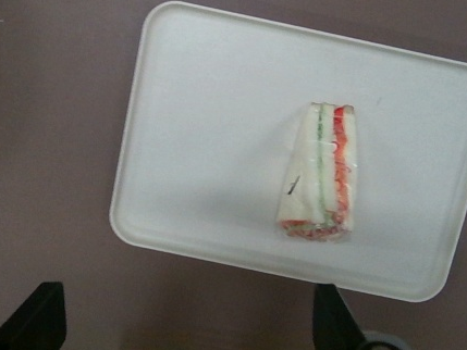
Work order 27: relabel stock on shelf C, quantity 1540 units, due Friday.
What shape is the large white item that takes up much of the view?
A rectangle with rounded corners.
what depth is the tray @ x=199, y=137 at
About 45.4 cm.
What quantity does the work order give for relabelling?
1540 units.
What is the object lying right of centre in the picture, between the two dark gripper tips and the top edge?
It is a wrapped sandwich with white, green and red layers.
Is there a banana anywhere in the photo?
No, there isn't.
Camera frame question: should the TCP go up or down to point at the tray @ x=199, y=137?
It has to go up to point at the tray @ x=199, y=137.
